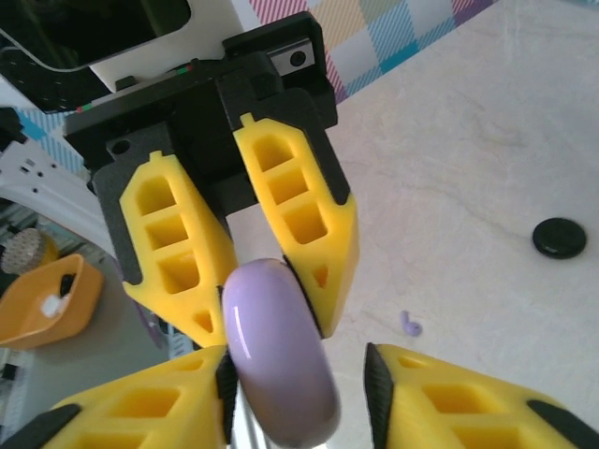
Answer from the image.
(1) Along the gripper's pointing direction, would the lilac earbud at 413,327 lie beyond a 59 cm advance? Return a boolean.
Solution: False
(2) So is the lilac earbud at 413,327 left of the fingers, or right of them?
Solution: From the hand's current position, the lilac earbud at 413,327 is to the right.
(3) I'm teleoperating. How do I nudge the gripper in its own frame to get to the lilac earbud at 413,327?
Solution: The TCP reaches the lilac earbud at 413,327 after a tool-frame translation of 13.5 cm to the right, 22.3 cm down and 26.3 cm forward.
